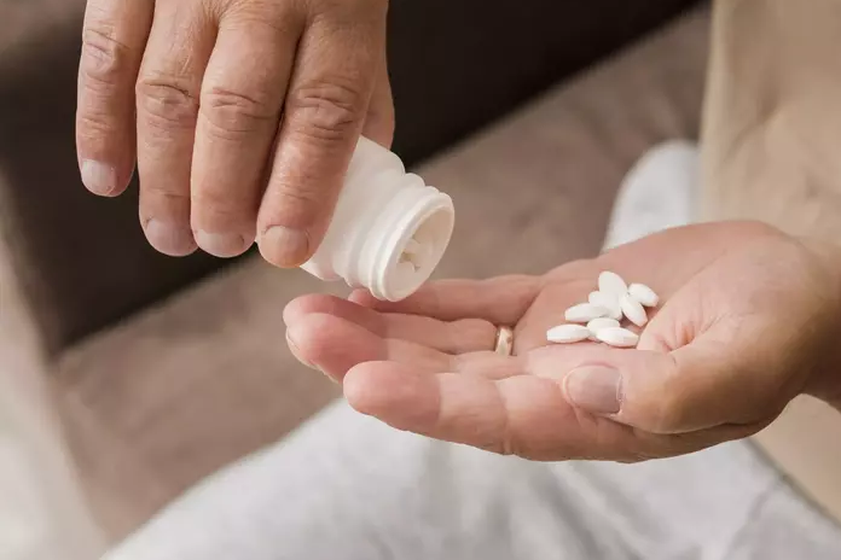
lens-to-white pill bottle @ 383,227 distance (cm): 53
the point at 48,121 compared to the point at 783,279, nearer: point at 783,279
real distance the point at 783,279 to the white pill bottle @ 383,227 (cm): 14
